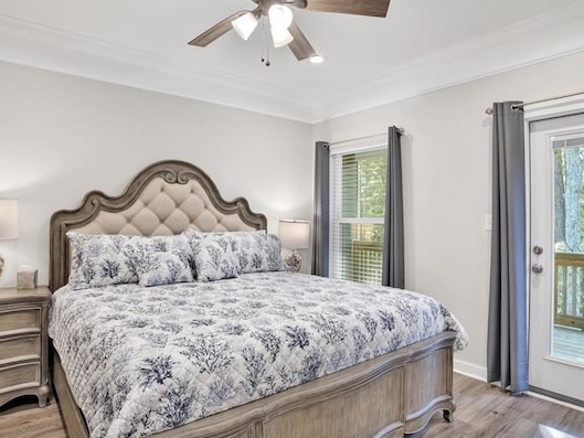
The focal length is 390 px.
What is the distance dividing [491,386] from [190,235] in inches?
106

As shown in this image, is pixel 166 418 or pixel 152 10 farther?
pixel 152 10

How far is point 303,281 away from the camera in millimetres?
3038

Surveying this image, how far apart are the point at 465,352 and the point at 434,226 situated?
1109mm

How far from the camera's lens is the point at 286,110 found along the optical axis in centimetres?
462

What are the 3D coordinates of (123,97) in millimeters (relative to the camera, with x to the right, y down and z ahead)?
(-1502, -1080, 3498)

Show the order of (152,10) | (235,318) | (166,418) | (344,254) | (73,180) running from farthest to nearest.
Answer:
1. (344,254)
2. (73,180)
3. (152,10)
4. (235,318)
5. (166,418)

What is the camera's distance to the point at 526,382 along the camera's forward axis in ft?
9.47

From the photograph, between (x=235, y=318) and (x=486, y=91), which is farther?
(x=486, y=91)

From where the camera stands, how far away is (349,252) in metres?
4.61

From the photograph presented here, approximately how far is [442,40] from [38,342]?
378cm

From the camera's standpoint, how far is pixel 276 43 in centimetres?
230

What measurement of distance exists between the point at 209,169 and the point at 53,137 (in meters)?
1.38

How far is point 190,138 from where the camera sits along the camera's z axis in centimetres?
390

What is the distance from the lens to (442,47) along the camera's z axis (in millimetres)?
3294

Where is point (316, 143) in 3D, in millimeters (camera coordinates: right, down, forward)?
(293, -899, 4689)

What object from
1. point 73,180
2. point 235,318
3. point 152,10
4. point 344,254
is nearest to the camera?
point 235,318

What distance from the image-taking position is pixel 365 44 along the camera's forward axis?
325 cm

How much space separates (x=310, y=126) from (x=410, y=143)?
152cm

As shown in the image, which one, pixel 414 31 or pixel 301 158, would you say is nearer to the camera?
pixel 414 31

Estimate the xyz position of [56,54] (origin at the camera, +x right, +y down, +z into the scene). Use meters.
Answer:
(-1.88, -1.32, 3.15)

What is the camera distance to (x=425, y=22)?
2864 mm

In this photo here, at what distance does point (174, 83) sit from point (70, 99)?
93cm
